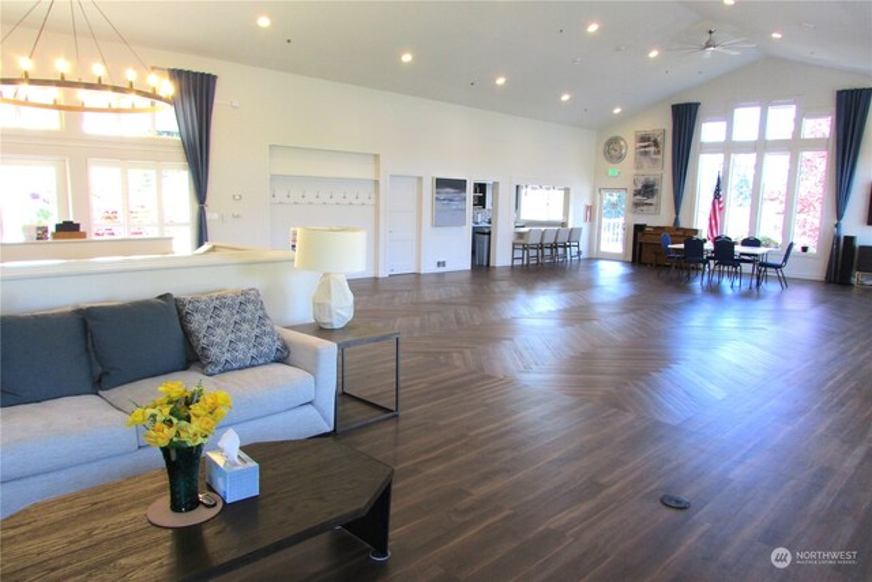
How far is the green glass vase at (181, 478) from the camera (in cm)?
197.9
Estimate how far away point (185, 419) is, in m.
1.888
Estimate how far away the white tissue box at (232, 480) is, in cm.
212.1
